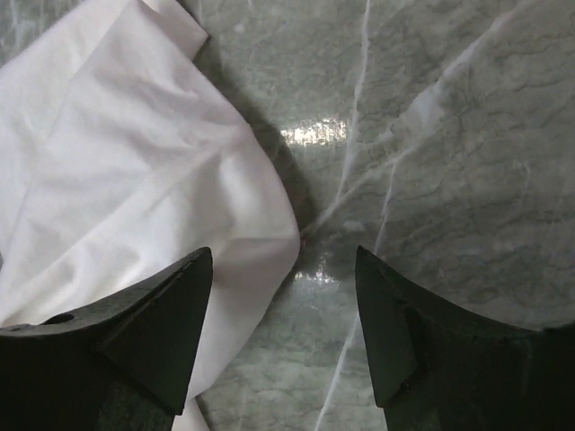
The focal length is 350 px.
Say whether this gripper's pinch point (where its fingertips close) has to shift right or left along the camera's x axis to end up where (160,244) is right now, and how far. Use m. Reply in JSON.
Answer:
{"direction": "left", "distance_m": 0.052}

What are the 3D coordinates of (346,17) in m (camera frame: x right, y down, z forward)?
(0.020, -0.077, 0.138)

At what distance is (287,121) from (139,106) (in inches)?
2.46

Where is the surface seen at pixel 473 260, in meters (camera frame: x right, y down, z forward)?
(0.071, 0.019, 0.141)

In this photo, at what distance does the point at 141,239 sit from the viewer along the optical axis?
154mm

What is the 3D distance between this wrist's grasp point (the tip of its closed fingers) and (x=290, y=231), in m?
0.012

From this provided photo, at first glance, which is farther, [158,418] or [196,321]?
[196,321]

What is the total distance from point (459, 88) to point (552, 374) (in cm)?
11.6

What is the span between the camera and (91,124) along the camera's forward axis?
0.494ft

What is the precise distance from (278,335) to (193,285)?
7.2cm

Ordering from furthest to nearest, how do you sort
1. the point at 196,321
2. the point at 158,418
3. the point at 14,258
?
the point at 14,258, the point at 196,321, the point at 158,418

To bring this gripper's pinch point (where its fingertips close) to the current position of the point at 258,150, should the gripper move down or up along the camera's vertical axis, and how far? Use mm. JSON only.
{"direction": "up", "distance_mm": 45}

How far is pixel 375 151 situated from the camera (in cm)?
14.5

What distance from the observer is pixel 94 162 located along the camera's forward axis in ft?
0.503

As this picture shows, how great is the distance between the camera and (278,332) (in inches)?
7.05

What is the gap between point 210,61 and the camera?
0.529ft

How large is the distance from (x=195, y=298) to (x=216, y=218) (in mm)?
36

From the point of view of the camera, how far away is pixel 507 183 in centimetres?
13.1

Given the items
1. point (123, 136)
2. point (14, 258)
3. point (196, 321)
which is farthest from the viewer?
point (14, 258)

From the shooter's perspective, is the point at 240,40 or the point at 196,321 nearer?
the point at 196,321

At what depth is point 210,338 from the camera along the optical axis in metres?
0.155

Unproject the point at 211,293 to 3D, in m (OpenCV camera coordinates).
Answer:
(-0.036, 0.034, 0.153)

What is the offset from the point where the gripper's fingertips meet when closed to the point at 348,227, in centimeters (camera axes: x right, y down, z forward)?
(2.9, -1.2, 0.6)

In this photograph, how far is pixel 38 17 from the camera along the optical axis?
19.0 cm

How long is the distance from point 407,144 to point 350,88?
0.032 metres

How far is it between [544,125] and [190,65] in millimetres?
138
